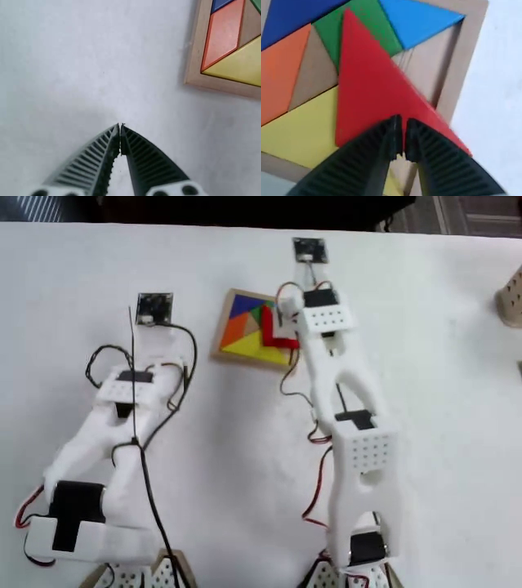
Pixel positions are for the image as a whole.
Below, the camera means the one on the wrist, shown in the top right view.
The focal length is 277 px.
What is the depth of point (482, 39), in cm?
14.7
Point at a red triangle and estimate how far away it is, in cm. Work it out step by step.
Location: (373, 92)
Opposite edges: (337, 143), (410, 81)
Size in pixels = √((410 − 337)² + (143 − 81)²) = 96 px
Physical size ≈ 5.4 cm
Distance = focal length × physical size / size in pixels = 277 × 5.4 / 96 = 15.6 cm
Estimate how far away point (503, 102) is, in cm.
14.8
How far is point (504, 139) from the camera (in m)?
0.150
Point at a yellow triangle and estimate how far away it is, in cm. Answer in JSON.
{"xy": [299, 129], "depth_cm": 15.7}
